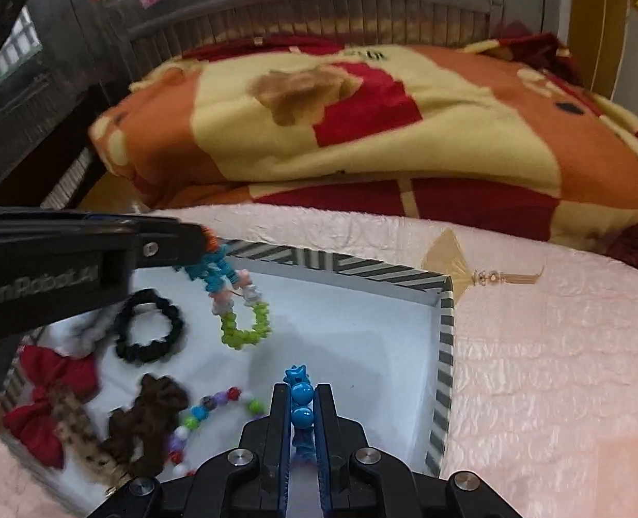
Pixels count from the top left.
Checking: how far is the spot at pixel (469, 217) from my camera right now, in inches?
9.8 in
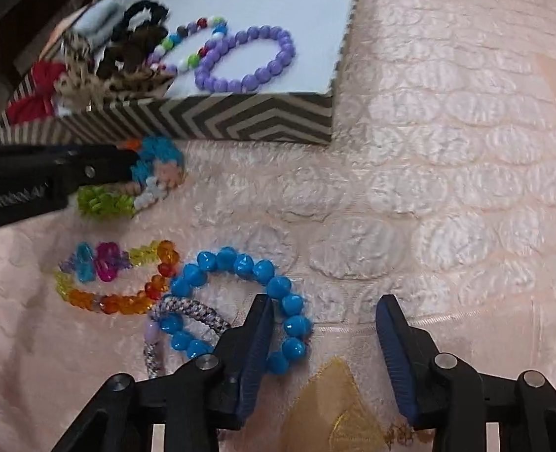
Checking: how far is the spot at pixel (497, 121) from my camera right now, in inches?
5.4 in
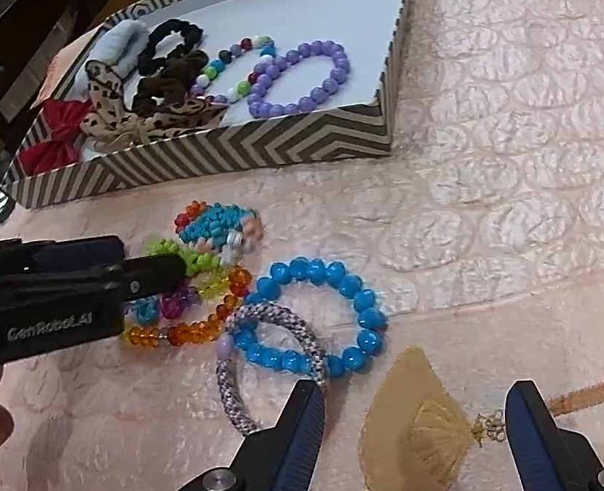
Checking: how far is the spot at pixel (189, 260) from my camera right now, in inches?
9.0 in
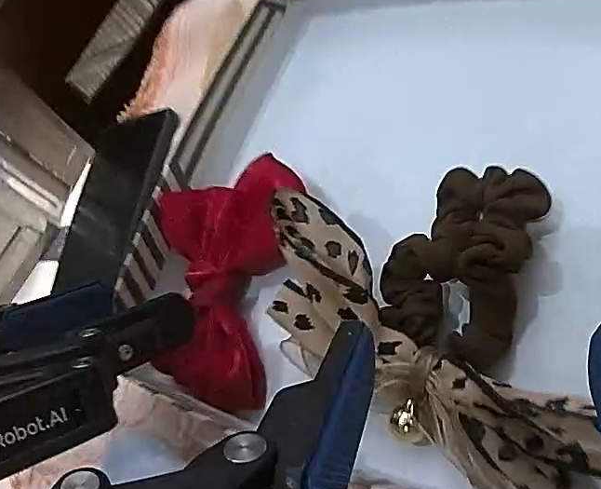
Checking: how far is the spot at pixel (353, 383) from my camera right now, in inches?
4.1 in
